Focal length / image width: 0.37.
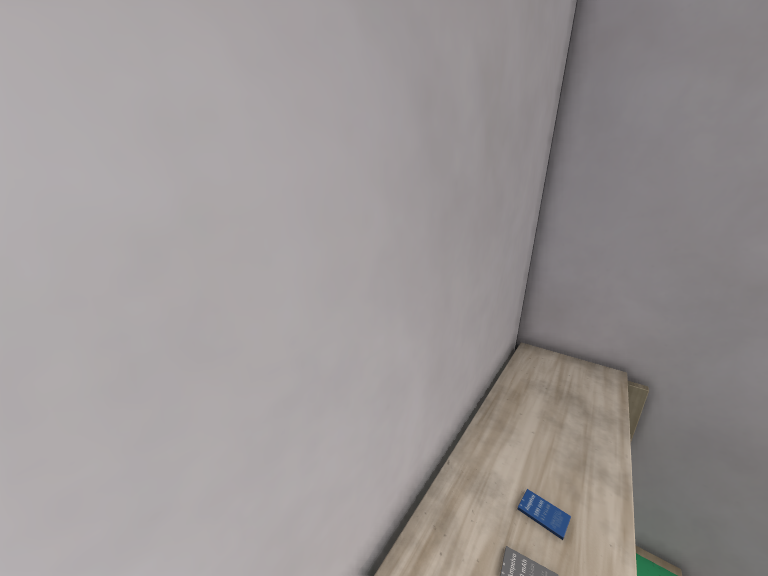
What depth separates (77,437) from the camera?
106 millimetres

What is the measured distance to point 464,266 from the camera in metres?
0.38

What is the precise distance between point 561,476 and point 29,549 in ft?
1.68

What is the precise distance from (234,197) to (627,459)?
60.2 centimetres

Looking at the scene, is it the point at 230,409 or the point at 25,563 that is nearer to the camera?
the point at 25,563

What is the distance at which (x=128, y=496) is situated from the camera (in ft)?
0.40

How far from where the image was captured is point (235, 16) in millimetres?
119

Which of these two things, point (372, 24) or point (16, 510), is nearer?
point (16, 510)

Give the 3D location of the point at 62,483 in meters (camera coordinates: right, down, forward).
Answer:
(-0.109, 0.066, 0.105)

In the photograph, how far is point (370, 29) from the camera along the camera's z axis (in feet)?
0.58

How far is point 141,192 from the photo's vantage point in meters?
0.11

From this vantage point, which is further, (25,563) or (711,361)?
(711,361)

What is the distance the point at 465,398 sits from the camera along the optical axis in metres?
0.51

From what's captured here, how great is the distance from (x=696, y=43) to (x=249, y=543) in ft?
2.82

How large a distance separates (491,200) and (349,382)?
0.31m

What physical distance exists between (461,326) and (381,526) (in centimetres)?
24.6

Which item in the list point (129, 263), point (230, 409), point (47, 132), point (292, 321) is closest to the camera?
point (47, 132)

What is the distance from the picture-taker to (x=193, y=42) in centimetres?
11.0

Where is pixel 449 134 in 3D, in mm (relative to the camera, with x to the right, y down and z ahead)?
(59, -138, 278)

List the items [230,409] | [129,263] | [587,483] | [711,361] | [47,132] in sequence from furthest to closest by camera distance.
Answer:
[711,361]
[587,483]
[230,409]
[129,263]
[47,132]

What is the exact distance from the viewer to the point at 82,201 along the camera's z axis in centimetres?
9.5

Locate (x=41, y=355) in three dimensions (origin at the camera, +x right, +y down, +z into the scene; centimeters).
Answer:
(-10.5, 2.1, 9.5)

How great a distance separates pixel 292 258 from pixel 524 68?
1.431 ft
